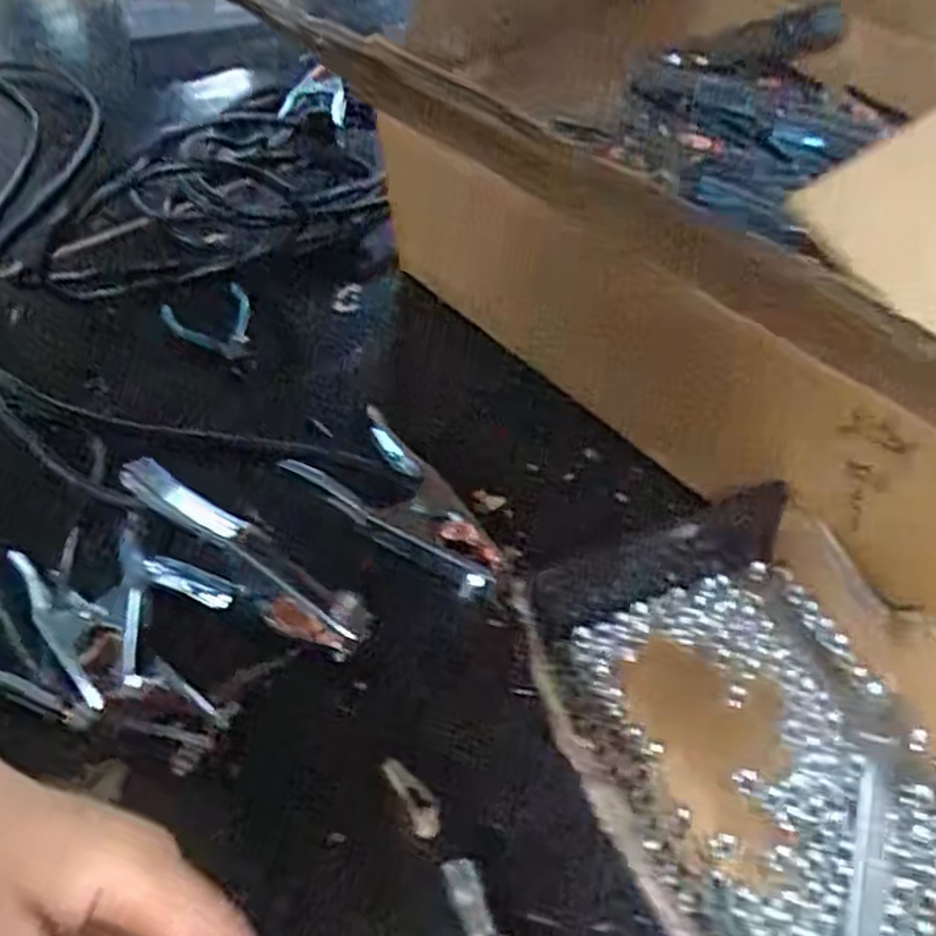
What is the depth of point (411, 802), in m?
0.435
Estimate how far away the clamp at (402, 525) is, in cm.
55.2
